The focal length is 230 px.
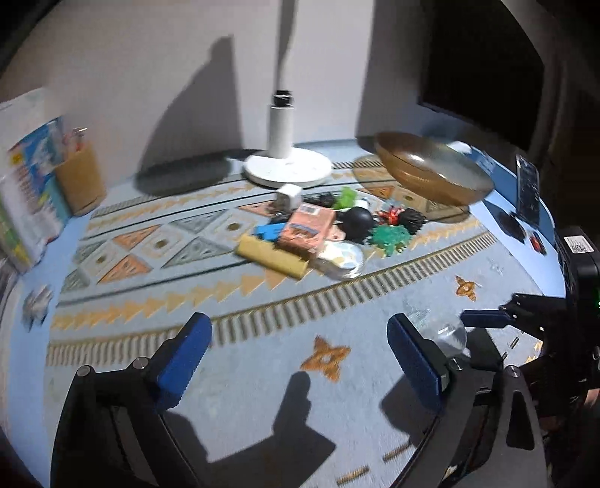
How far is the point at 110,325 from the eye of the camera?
0.556 feet

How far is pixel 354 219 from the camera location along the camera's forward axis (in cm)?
26.4

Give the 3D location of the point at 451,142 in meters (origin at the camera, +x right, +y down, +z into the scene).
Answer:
(0.457, -0.322, 0.515)

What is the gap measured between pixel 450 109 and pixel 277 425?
668 mm

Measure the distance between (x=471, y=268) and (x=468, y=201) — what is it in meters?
0.13

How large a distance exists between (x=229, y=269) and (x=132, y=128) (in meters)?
0.36

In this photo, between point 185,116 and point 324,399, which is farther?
point 185,116

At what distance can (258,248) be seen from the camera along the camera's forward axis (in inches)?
9.46

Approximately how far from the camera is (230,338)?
0.18 m

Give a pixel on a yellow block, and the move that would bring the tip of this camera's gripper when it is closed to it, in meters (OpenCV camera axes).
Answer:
(272, 259), offset (-0.025, -0.026, 0.104)

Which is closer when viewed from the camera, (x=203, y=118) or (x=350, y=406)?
(x=350, y=406)

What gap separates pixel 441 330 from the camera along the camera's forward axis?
180 mm

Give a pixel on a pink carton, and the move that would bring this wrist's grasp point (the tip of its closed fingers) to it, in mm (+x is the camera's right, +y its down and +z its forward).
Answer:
(309, 227), offset (13, -58, 101)

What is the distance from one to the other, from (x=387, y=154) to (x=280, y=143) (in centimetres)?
18.8

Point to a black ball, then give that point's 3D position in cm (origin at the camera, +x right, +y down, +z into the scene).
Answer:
[358, 222], at (7.2, -3.4, 26.3)

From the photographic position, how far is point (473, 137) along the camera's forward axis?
0.61m

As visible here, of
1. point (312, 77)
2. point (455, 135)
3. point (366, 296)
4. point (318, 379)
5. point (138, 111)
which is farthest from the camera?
point (455, 135)

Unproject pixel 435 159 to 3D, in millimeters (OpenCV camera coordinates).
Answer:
(342, -225, 462)

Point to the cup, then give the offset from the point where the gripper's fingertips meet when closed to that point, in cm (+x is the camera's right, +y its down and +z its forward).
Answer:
[448, 336], offset (14.1, 4.5, 3.9)

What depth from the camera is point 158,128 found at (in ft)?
1.12

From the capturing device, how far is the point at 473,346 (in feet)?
0.57

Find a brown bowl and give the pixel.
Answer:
[431, 171]
